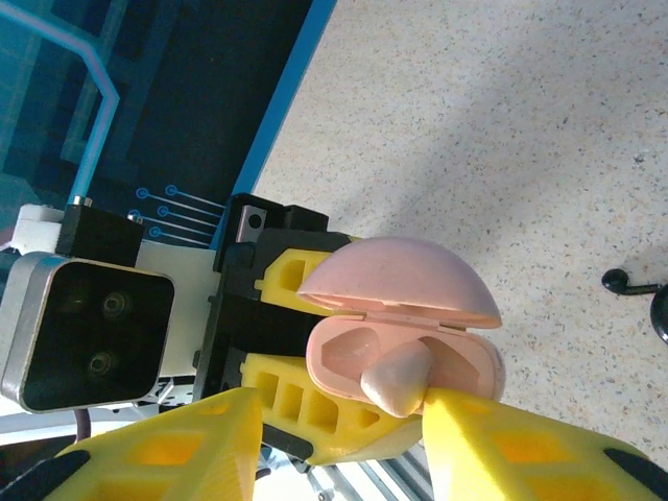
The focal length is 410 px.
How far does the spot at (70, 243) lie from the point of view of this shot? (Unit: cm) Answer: 12.0
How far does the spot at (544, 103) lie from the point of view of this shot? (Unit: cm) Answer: 34.0
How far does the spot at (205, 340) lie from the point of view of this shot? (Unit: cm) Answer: 14.9
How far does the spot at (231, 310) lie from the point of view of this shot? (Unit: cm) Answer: 14.8
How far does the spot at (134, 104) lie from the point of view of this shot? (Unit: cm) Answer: 56.8
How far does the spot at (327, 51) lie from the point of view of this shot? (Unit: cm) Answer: 57.6
